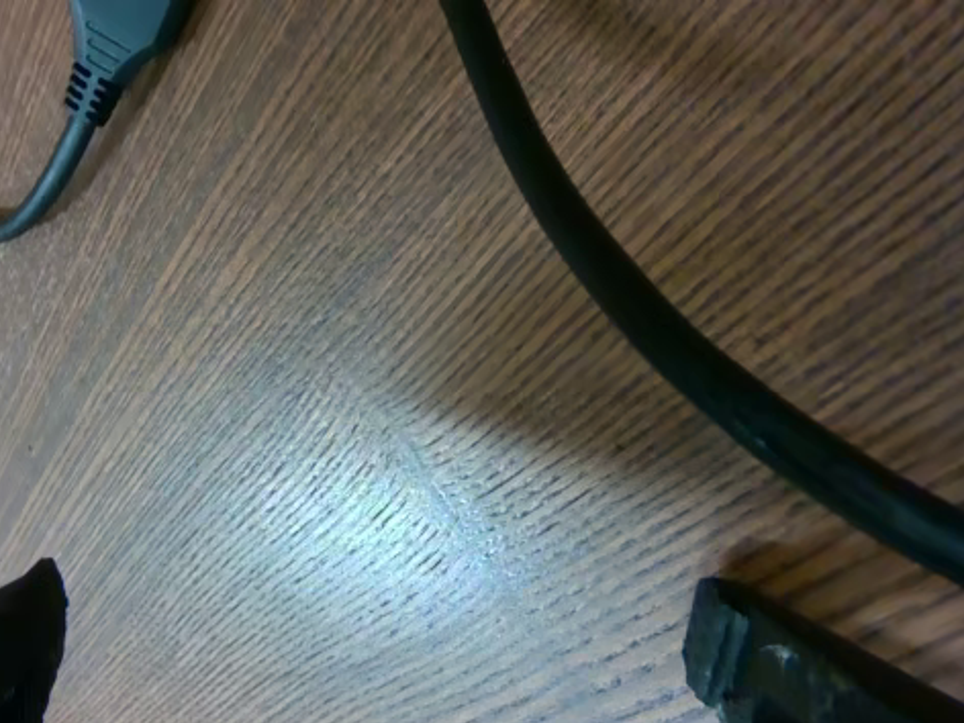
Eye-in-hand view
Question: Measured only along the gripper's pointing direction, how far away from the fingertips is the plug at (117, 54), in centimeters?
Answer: Roughly 7.5 centimeters

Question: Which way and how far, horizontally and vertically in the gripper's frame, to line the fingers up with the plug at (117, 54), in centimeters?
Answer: Left by 5.5 centimeters; up by 7.3 centimeters

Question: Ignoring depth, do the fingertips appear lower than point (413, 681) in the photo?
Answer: No

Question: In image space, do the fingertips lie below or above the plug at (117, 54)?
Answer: Below

